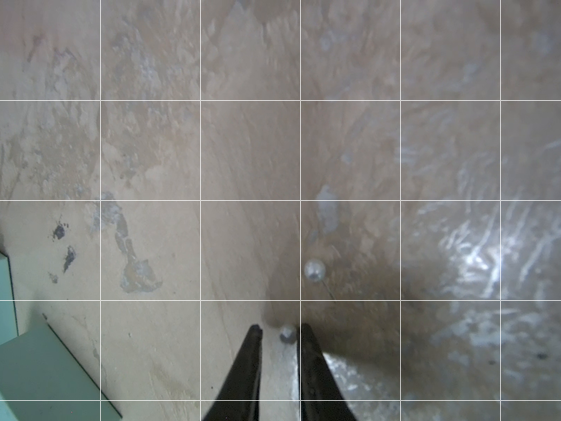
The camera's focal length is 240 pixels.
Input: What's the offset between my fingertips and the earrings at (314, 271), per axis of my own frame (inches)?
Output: 0.5 right, then 1.1 up, then 0.3 forward
